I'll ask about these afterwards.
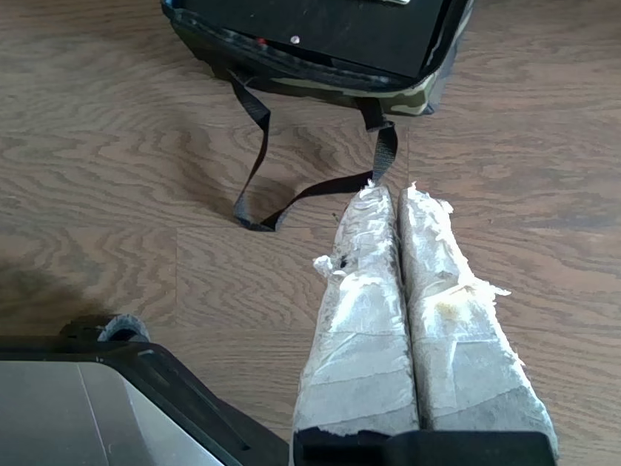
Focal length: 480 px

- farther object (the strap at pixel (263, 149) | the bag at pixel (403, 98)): The strap.
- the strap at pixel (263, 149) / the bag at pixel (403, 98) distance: 176 mm.
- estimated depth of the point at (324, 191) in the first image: 586 mm.
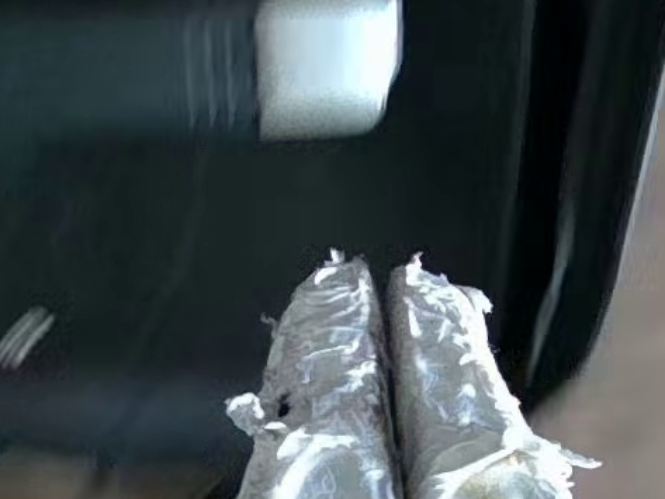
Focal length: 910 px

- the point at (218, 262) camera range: 221 mm.
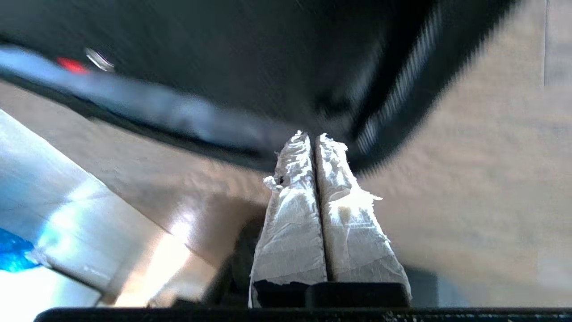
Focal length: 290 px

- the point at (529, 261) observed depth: 380 mm.
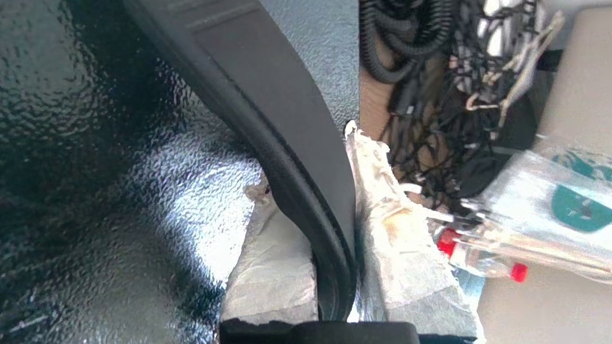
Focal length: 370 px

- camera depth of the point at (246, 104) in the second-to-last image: 326 mm.
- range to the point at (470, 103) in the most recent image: 720 mm.
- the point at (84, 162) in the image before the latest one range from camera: 550 mm.
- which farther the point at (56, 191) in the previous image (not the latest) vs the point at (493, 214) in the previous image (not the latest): The point at (56, 191) in the previous image (not the latest).
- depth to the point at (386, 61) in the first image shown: 455 mm.
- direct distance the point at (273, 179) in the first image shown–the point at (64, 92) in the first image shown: 310 mm.
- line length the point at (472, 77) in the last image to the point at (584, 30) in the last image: 341 mm.
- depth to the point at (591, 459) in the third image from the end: 387 mm.
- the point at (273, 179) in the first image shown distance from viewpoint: 611 mm.
